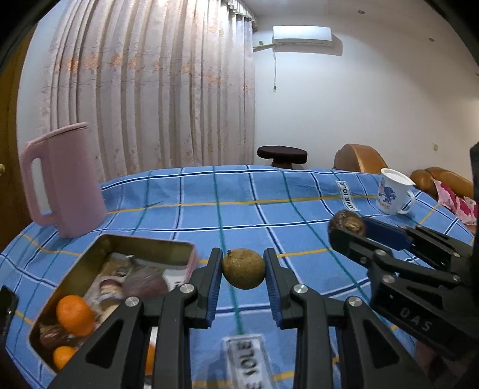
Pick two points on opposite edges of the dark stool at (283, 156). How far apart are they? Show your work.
Real size ≈ 60.4 cm
Opposite edges: (256, 153), (307, 160)
Apparent size = √((307 − 256)² + (160 − 153)²) = 51 px
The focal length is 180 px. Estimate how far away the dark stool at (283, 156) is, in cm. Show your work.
Depth = focal length × real size ÷ apparent size = 180 × 60.4 ÷ 51 = 213.2 cm
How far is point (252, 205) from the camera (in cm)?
37.5
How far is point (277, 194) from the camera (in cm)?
39.6
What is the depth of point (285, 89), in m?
2.14
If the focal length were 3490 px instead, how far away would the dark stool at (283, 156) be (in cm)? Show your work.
Depth = focal length × real size ÷ apparent size = 3490 × 60.4 ÷ 51 = 4133.3 cm
